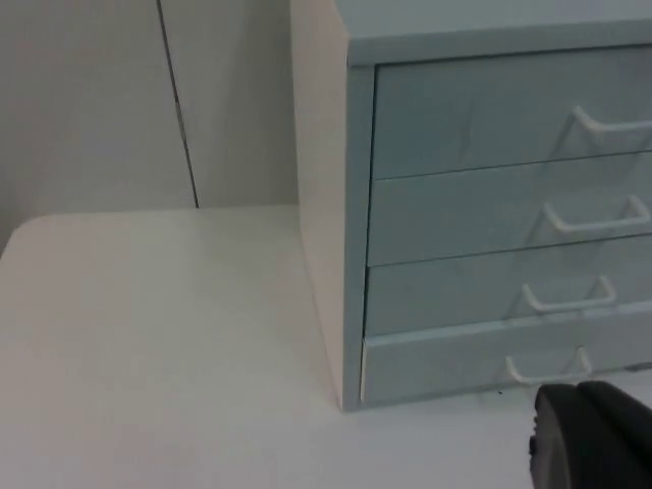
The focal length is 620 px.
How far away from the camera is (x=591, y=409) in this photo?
10.4 cm

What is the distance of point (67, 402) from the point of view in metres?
0.555

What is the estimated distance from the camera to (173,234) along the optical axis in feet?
2.411

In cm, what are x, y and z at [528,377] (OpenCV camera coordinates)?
(17.3, 10.6, 54.8)

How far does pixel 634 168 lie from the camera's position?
416 mm

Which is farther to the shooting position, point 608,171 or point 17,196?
point 17,196

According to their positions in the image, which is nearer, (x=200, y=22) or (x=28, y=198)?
(x=200, y=22)

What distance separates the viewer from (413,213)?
1.346 feet

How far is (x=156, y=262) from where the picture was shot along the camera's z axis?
69.9cm

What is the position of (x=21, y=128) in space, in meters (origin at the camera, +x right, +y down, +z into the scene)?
(-0.331, -0.137, 0.679)

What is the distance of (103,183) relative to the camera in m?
0.737

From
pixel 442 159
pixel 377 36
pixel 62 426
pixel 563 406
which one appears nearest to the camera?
pixel 563 406

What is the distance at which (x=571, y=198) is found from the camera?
424 mm

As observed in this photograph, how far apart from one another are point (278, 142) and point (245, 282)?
170mm

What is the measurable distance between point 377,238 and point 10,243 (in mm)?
498

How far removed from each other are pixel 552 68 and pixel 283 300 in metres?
0.379

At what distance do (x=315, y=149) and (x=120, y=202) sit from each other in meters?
0.345

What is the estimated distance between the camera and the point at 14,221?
0.758 meters

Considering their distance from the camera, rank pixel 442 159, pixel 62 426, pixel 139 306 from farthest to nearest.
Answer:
pixel 139 306 → pixel 62 426 → pixel 442 159

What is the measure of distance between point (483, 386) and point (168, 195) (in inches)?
16.95

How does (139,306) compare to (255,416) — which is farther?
(139,306)

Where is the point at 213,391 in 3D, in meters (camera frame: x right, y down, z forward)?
(-0.105, 0.123, 0.566)

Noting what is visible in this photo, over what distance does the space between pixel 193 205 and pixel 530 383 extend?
1.457 ft
